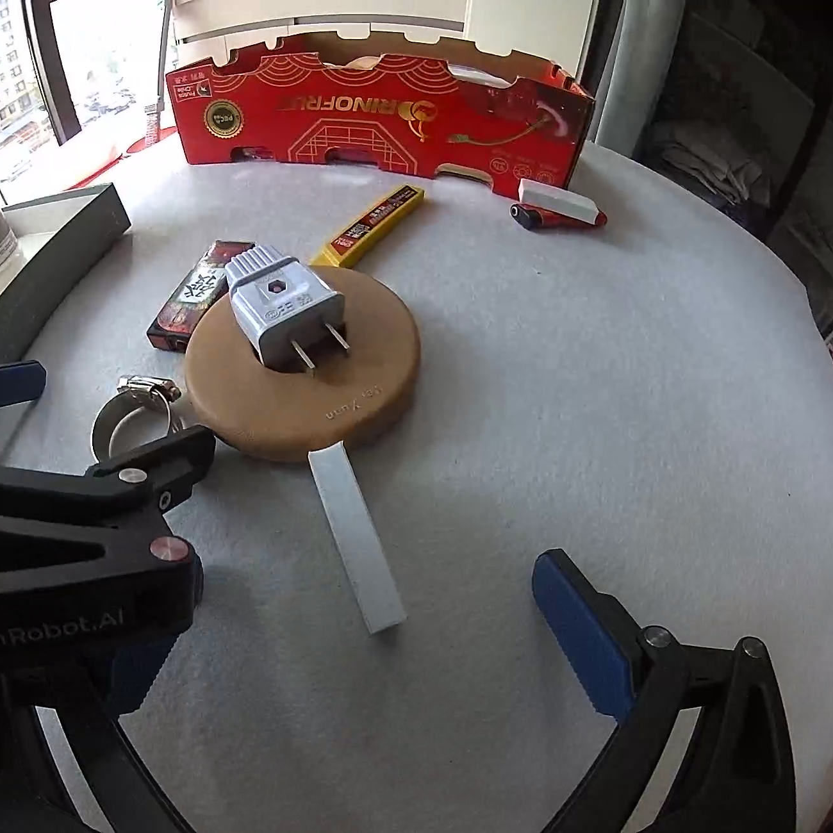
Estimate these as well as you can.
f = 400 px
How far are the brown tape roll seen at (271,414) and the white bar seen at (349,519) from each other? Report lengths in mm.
about 41 mm
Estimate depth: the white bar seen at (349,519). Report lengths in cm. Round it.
about 10 cm
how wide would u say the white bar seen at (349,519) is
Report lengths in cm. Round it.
about 1 cm
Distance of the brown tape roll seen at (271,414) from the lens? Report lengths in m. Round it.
about 0.12 m
